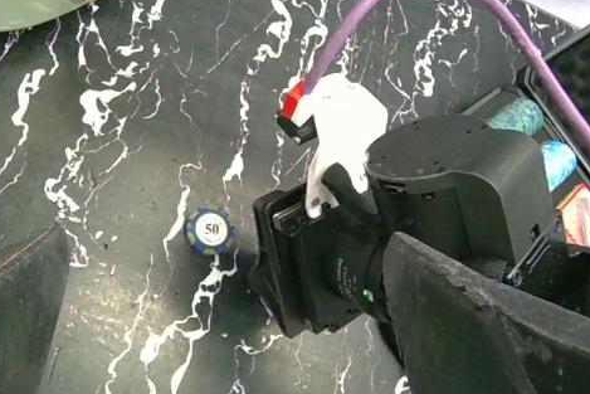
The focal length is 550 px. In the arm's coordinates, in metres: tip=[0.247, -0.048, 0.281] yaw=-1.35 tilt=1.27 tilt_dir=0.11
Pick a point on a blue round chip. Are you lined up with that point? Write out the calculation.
Blue round chip: at (208, 229)
Going straight down, the gripper lands at: (96, 334)
Gap right in the image ≈ 0.078 m
Gap up in the image ≈ 0.083 m
Image right, in the arm's axes = (cos(yaw), sin(yaw)) = (cos(-1.35), sin(-1.35)) = (0.219, -0.976)
Image up, in the arm's axes = (-sin(yaw), cos(yaw)) = (0.976, 0.219)
Move = gap right · image right + gap up · image up = 0.078 · (0.219, -0.976) + 0.083 · (0.976, 0.219) = (0.098, -0.058) m
Goal = tip + move = (0.247, -0.048) + (0.098, -0.058) = (0.345, -0.106) m
Distance to move = √(0.098² + (-0.058)²) = 0.114 m
Lined up (within 0.02 m)? 0.114 ≥ 0.02, so no
